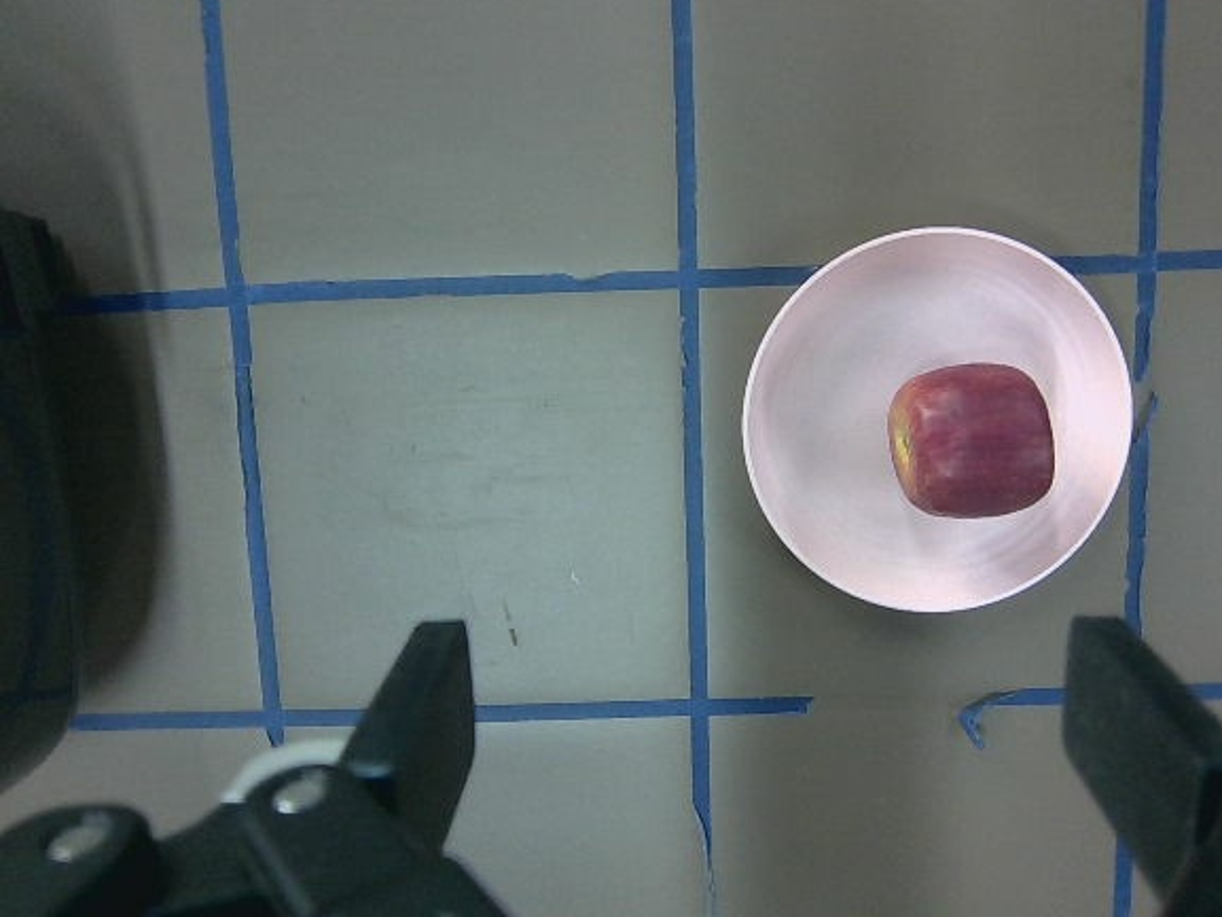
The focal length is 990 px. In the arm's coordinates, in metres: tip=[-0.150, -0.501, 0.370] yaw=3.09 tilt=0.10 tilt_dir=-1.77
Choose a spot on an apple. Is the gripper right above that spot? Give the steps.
Apple: pixel (971, 439)
Going straight down, the gripper lands at: (723, 402)
Offset right in the image ≈ 0.110 m
Offset up in the image ≈ -0.009 m
Image right, in the arm's axes = (cos(yaw), sin(yaw)) = (cos(3.09), sin(3.09)) = (-0.999, 0.052)
Image up, in the arm's axes = (-sin(yaw), cos(yaw)) = (-0.052, -0.999)
Move = offset right × image right + offset up × image up = 0.110 × (-0.999, 0.052) + (-0.009) × (-0.052, -0.999) = (-0.109, 0.015) m
New position = tip + move = (-0.150, -0.501) + (-0.109, 0.015) = (-0.259, -0.486) m
Distance to move = √((-0.109)² + 0.015²) = 0.110 m
Lined up (within 0.02 m)? 0.110 ≥ 0.02, so no
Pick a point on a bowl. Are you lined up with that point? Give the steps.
Bowl: pixel (920, 301)
Going straight down, the gripper lands at: (723, 402)
Offset right in the image ≈ 0.101 m
Offset up in the image ≈ 0.051 m
Image right, in the arm's axes = (cos(yaw), sin(yaw)) = (cos(3.09), sin(3.09)) = (-0.999, 0.052)
Image up, in the arm's axes = (-sin(yaw), cos(yaw)) = (-0.052, -0.999)
Move = offset right × image right + offset up × image up = 0.101 × (-0.999, 0.052) + 0.051 × (-0.052, -0.999) = (-0.104, -0.046) m
New position = tip + move = (-0.150, -0.501) + (-0.104, -0.046) = (-0.254, -0.547) m
Distance to move = √((-0.104)² + (-0.046)²) = 0.114 m
Lined up (within 0.02 m)? 0.114 ≥ 0.02, so no
